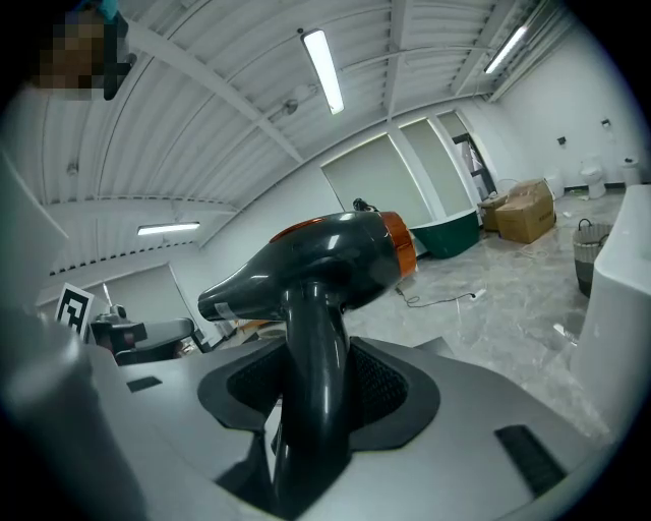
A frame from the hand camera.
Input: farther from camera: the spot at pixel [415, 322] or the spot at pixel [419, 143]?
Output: Of the spot at pixel [415, 322] and the spot at pixel [419, 143], the camera is farther from the spot at pixel [419, 143].
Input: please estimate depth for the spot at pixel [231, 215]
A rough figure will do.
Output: The camera is separated from the spot at pixel [231, 215] by 3.2 m.
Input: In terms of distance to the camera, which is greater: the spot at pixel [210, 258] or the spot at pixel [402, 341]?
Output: Between the spot at pixel [402, 341] and the spot at pixel [210, 258], the one that lies farther from the camera is the spot at pixel [210, 258].
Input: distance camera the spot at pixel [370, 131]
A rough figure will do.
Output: The camera sees the spot at pixel [370, 131] at a depth of 2.4 m.
